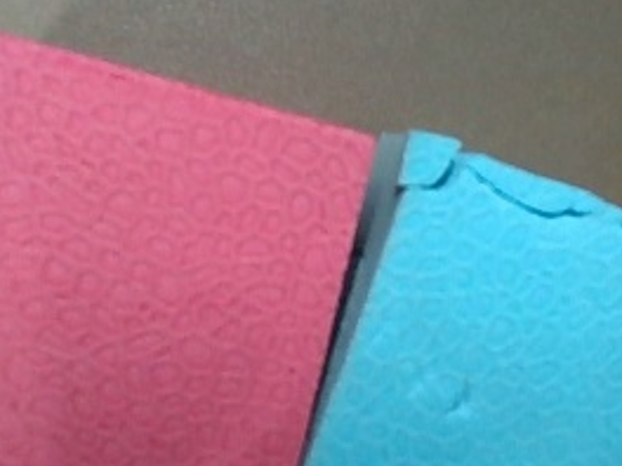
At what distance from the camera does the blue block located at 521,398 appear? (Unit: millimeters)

130 millimeters

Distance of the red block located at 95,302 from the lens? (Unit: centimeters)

13.0 centimeters

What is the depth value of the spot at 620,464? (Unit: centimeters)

13.1 centimeters

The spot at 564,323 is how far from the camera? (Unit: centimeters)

13.0 centimeters

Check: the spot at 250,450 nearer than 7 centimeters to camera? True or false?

false

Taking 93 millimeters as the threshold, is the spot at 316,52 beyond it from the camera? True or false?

true

